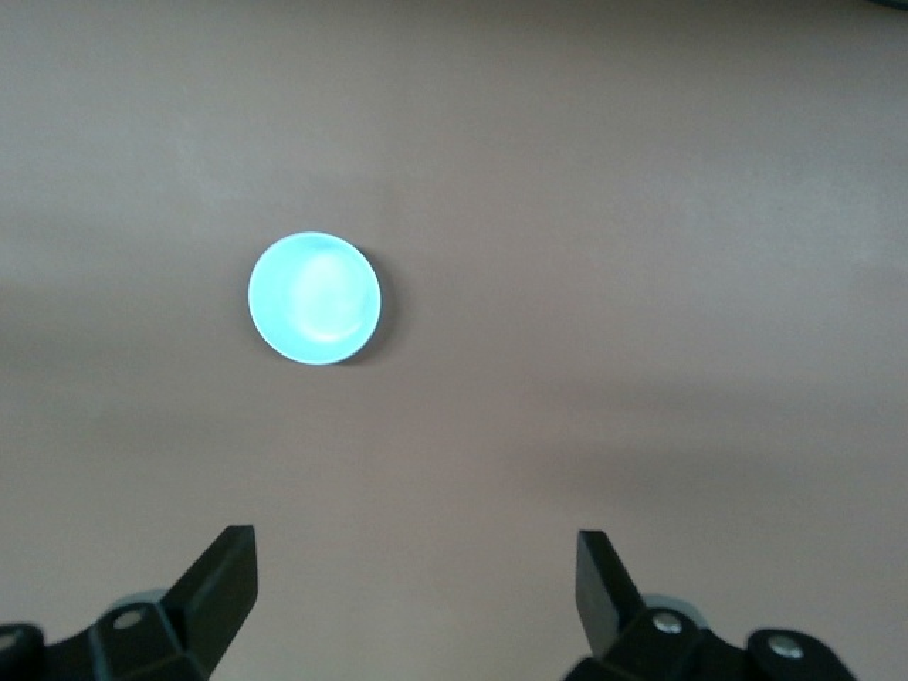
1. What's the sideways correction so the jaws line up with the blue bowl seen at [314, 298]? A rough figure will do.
0.13 m left, more or less.
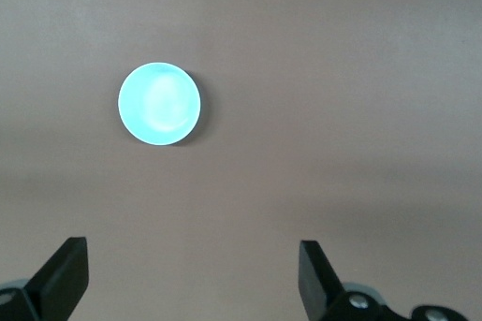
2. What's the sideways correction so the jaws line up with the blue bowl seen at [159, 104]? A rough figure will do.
0.08 m left, more or less.
